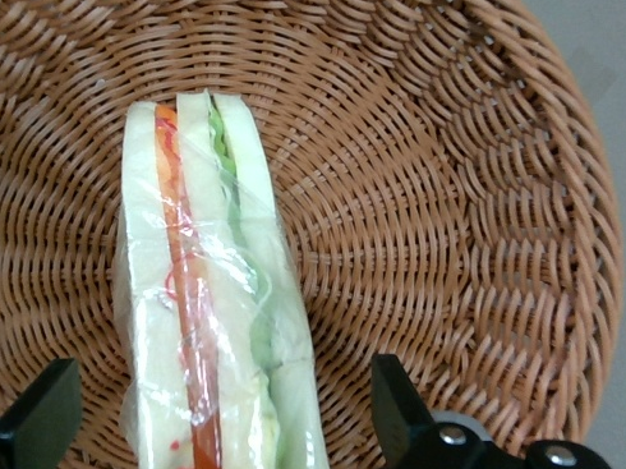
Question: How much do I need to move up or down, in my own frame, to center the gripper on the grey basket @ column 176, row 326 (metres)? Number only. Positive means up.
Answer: no grey basket in view

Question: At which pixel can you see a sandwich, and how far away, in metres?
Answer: column 211, row 304, 0.137 m

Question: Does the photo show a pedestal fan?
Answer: no

